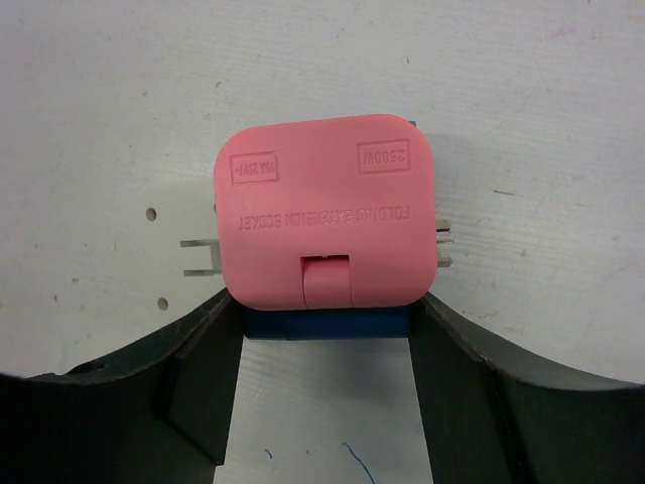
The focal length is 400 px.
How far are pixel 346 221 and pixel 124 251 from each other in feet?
0.512

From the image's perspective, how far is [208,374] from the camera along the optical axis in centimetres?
9.8

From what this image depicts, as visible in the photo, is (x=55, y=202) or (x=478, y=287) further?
(x=55, y=202)

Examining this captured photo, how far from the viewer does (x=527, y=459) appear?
6.2 cm

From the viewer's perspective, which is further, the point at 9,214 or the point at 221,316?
the point at 9,214

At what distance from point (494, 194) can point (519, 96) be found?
0.162 ft

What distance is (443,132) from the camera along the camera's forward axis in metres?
0.192

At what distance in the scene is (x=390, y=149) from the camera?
0.108 metres

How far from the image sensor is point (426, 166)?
10.9 centimetres

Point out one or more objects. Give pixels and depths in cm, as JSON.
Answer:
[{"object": "pink socket", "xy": [325, 223], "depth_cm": 11.2}, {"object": "blue plug", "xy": [325, 323], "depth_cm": 13.4}]

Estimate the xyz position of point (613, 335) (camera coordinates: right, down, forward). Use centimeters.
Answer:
(12.4, 3.8, 17.2)

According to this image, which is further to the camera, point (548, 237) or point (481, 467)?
point (548, 237)

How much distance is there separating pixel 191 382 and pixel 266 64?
0.179 metres

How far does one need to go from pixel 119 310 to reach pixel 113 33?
161 millimetres

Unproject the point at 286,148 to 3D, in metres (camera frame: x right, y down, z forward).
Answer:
(-0.012, -0.028, 0.112)

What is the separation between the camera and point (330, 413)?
0.188 metres

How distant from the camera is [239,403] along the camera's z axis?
0.196m

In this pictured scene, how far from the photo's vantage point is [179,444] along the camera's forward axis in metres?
0.081
